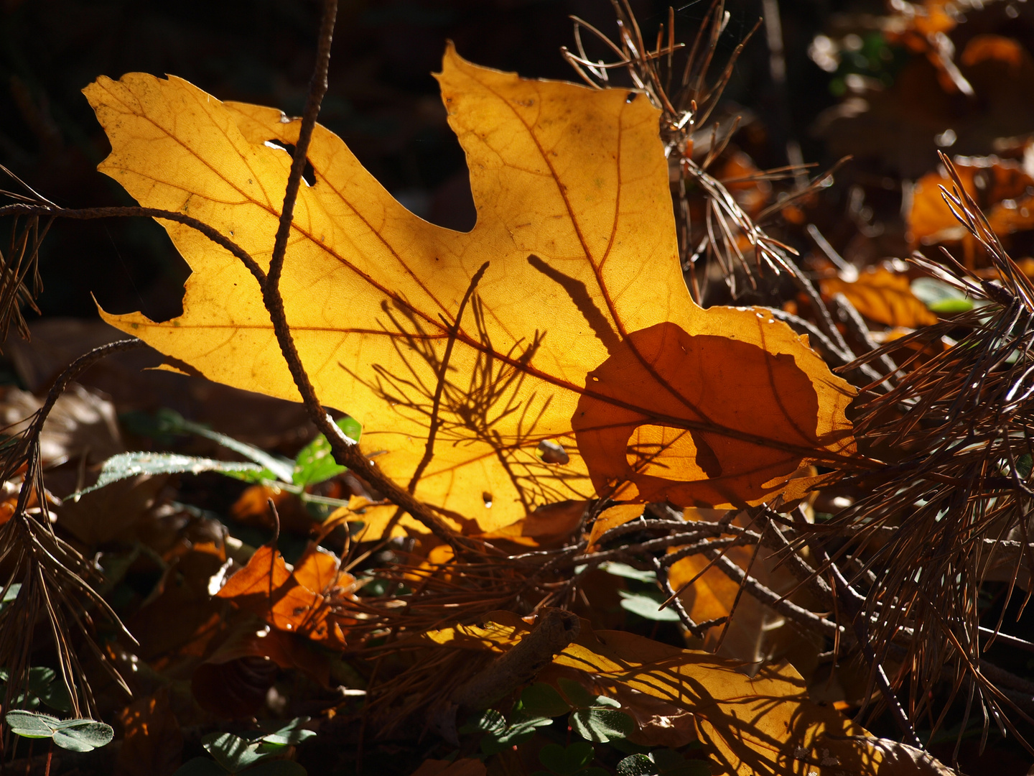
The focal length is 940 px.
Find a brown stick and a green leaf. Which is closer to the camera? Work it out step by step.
Brown stick: pixel (519, 661), depth ~ 15.8 cm
Green leaf: pixel (162, 467), depth ~ 22.0 cm
Depths: 15.8 < 22.0
Closer to the camera: brown stick
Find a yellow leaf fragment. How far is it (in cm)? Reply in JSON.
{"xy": [479, 306], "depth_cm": 16.5}
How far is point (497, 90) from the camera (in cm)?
14.6
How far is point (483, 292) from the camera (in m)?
0.164
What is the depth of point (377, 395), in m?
0.174
